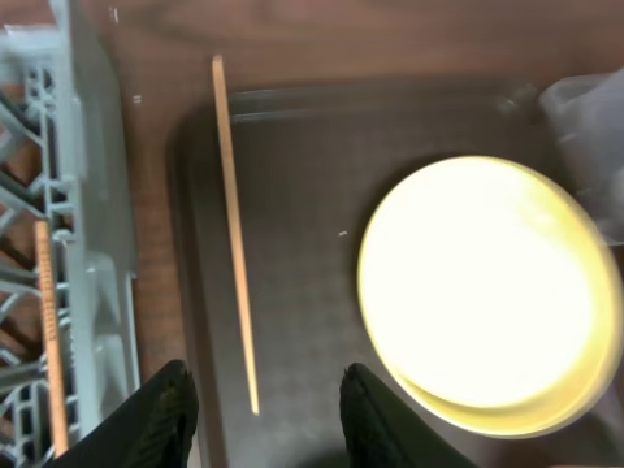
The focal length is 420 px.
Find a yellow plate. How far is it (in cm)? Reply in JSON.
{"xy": [493, 304], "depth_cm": 29.5}
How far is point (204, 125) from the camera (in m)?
0.301
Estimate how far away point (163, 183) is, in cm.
28.7
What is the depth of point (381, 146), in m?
0.313
